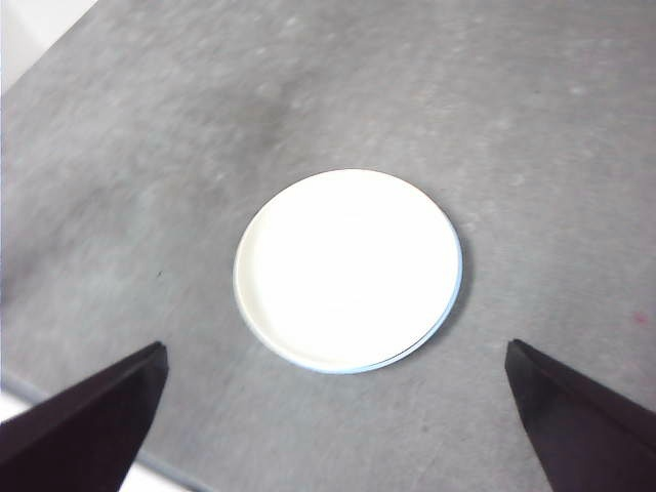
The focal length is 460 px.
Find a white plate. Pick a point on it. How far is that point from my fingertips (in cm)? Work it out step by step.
Where the fingertips would meet: at (339, 355), depth ≈ 12.3 cm
White plate: at (346, 276), depth ≈ 45.0 cm
Forward = object depth - fingertip depth = 45.0 - 12.3 = 32.7 cm
Right of the fingertips ≈ 0.9 cm
Down from the fingertips ≈ 0.1 cm
Straight-line distance = √(forward² + right² + down²) = √(32.7² + 0.9² + 0.1²) = 32.7 cm
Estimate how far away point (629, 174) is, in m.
0.443
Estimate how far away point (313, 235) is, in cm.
46.6
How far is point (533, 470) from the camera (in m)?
0.335
